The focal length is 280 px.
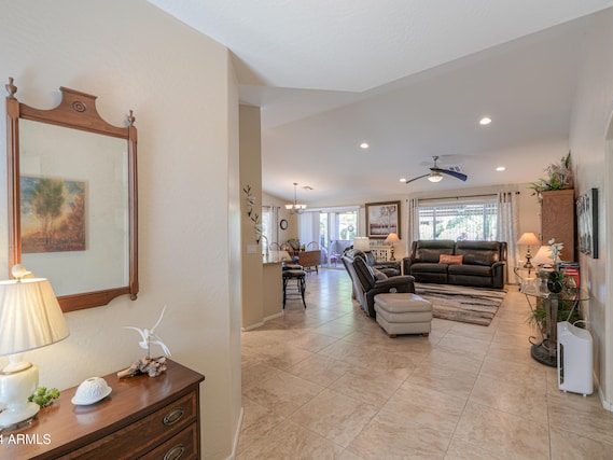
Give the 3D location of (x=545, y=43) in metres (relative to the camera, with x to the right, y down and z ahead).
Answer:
(2.46, -1.91, 2.77)

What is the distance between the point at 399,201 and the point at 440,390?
6661mm

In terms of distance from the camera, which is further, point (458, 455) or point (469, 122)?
point (469, 122)

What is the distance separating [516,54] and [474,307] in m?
3.78

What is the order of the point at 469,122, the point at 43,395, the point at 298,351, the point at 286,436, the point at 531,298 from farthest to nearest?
the point at 531,298 > the point at 469,122 > the point at 298,351 > the point at 286,436 > the point at 43,395

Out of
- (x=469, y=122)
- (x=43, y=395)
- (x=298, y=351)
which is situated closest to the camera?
(x=43, y=395)

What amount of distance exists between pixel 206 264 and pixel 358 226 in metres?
8.18

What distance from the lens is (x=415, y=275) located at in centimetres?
706

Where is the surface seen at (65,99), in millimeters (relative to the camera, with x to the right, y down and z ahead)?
(-962, -522, 1171)

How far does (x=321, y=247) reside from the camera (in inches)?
417

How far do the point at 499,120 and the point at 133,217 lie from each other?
5.00m

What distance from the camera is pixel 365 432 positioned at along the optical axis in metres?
1.94

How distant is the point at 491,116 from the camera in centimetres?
413

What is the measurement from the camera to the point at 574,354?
2.24 metres

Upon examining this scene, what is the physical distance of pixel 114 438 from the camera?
997 millimetres

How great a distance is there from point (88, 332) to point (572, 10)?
2787mm

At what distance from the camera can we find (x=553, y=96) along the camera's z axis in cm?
359

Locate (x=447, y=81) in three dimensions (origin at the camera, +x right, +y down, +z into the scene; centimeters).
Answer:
(181, -190, 351)

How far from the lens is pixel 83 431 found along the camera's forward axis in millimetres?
942

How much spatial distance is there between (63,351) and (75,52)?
4.07 feet

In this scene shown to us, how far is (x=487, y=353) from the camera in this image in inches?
119

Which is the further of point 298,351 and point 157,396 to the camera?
point 298,351
